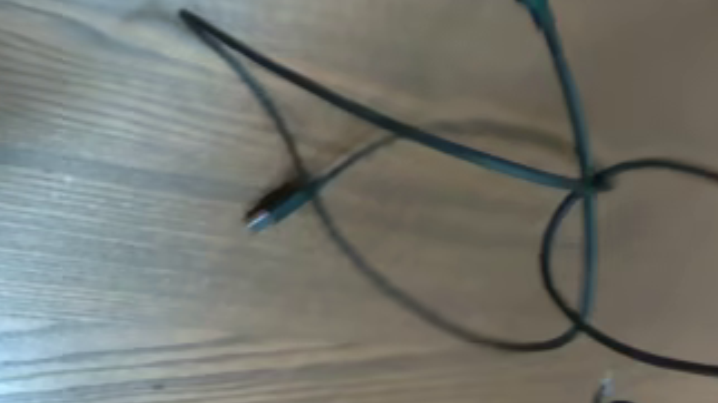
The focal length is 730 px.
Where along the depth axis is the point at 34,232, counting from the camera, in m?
Estimated at 0.35 meters.
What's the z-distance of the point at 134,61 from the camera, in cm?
Estimated at 35 centimeters.
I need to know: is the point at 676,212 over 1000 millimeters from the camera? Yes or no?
No
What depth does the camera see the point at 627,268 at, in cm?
56 centimeters from the camera.
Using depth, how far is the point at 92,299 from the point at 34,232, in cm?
Close to 5 centimeters.
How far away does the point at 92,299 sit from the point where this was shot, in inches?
The point at 92,299 sits about 15 inches away.
